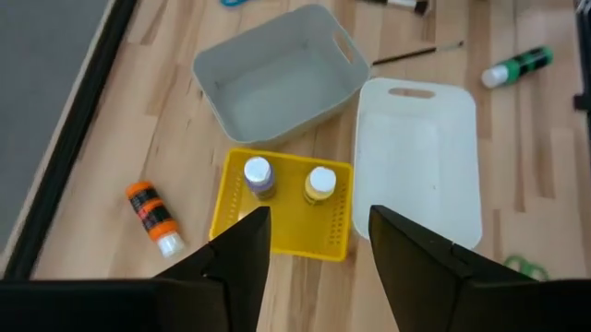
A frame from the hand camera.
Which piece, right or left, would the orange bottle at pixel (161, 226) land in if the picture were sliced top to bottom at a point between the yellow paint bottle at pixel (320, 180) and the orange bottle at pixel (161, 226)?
Left.

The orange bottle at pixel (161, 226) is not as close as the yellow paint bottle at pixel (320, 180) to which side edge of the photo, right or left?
Right.

